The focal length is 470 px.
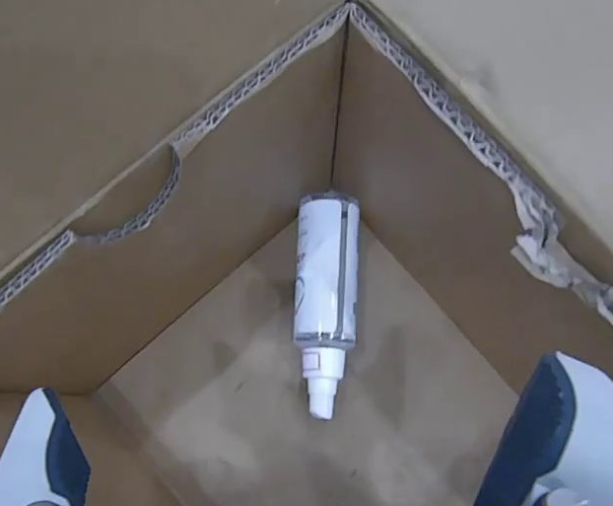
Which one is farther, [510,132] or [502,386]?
[502,386]

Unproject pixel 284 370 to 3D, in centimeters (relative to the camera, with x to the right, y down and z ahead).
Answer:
(-1.6, 8.0, 31.4)

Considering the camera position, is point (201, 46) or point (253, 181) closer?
point (201, 46)

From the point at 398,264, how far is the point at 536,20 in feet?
0.562

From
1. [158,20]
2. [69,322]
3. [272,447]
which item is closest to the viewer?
[158,20]

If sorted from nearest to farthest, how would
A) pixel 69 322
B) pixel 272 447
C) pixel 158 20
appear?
1. pixel 158 20
2. pixel 69 322
3. pixel 272 447

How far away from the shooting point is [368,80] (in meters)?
0.228

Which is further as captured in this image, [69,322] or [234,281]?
[234,281]

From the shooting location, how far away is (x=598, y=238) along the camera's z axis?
0.173 m

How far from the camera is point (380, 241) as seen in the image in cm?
33.2

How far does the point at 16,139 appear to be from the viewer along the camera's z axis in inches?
6.20

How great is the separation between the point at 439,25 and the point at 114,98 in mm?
124

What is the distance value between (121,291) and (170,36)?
0.128 m

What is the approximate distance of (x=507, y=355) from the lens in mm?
278

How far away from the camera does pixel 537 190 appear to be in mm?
183

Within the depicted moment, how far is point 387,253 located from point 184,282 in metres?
0.137

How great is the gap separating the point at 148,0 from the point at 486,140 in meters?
0.127

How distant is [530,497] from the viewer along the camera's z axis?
0.072 m

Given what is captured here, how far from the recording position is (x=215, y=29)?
0.598ft

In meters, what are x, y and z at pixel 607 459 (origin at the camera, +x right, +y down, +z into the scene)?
(0.051, 0.035, 0.075)

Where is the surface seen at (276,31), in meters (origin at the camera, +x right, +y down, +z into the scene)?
(-0.012, -0.085, 0.201)

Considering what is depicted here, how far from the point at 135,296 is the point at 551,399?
223 mm

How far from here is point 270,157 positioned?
0.845ft
